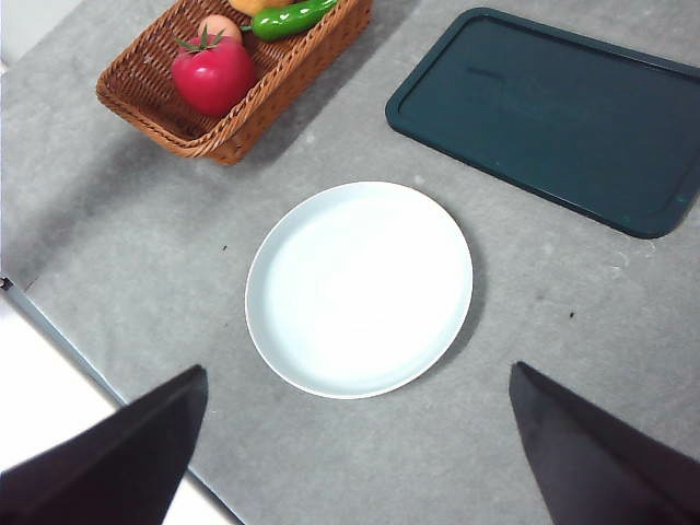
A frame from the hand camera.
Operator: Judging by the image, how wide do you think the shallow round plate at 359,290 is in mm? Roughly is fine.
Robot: 185
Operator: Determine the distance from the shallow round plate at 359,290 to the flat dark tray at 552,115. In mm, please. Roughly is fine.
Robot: 227
